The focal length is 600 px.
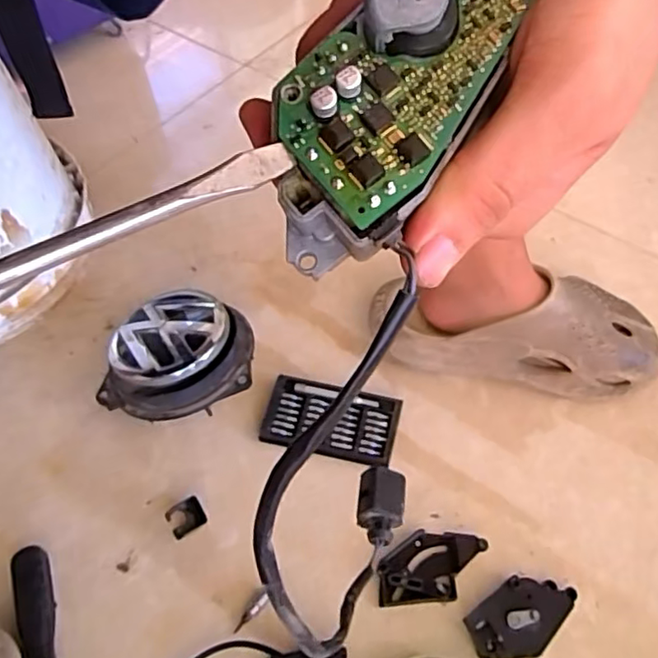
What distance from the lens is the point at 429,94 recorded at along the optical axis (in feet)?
0.464

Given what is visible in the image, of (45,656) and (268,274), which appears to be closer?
(45,656)

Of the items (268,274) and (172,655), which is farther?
(268,274)

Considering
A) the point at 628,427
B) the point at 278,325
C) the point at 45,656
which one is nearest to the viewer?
the point at 45,656

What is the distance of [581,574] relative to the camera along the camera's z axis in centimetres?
50.7

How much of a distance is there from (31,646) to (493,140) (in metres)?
0.519

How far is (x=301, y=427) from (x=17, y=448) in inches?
10.07

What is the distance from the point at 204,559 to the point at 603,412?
39.2 centimetres

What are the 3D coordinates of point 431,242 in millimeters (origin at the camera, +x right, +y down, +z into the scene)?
(26, -22, 146)

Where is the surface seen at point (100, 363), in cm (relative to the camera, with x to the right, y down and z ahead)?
(-22.8, 3.2, 65.3)

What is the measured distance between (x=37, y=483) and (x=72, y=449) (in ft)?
0.123

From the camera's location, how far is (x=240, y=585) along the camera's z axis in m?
0.523

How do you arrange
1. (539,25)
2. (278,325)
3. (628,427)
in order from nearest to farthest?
(539,25) < (628,427) < (278,325)

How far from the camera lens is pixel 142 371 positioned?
0.569 m

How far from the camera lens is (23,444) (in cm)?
60.0

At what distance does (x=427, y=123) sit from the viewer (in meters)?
0.141

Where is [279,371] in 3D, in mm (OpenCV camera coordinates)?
(-47, 41, 629)

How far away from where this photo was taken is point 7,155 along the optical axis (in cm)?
57.0

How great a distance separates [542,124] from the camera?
0.134m

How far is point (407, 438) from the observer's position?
582 mm

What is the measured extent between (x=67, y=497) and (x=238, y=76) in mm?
615

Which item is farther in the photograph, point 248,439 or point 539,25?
point 248,439

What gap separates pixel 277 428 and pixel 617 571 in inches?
12.78
